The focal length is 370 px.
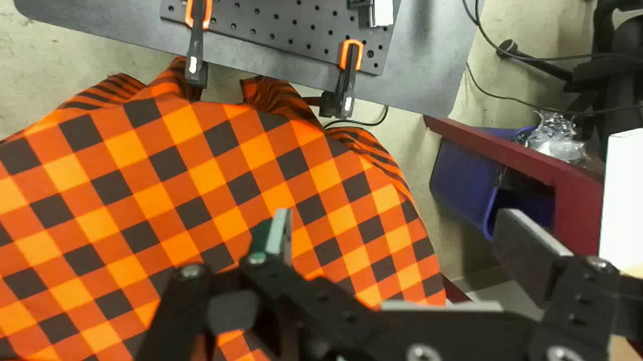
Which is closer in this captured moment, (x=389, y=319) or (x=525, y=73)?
(x=389, y=319)

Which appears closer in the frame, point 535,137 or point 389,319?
point 389,319

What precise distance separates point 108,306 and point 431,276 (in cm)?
54.3

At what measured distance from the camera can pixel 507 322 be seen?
9.2cm

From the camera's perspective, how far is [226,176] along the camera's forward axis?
55.3cm

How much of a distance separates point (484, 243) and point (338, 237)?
1.237 metres

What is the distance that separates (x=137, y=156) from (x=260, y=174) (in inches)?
6.77

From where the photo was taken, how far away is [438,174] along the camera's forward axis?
144.7 centimetres

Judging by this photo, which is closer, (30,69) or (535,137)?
(30,69)

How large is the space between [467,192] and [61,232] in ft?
3.770

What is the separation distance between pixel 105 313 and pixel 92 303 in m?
0.025

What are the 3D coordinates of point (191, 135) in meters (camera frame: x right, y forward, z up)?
(-0.188, 0.526, 0.067)

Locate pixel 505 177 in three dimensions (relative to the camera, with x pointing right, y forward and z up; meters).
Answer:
(0.552, 1.115, 0.015)

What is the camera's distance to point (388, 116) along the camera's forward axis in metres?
1.377

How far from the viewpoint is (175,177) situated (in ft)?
1.759

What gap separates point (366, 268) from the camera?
0.650 m

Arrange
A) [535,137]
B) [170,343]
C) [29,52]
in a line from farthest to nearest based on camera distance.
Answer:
[535,137] → [29,52] → [170,343]

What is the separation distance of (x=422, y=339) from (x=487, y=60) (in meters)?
1.523

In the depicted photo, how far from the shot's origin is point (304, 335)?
0.098 m

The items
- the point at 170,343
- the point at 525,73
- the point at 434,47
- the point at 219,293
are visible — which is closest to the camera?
the point at 170,343

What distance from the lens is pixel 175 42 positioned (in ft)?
1.639

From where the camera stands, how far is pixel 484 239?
163.0cm

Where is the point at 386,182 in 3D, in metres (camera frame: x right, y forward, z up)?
(0.107, 0.617, -0.001)
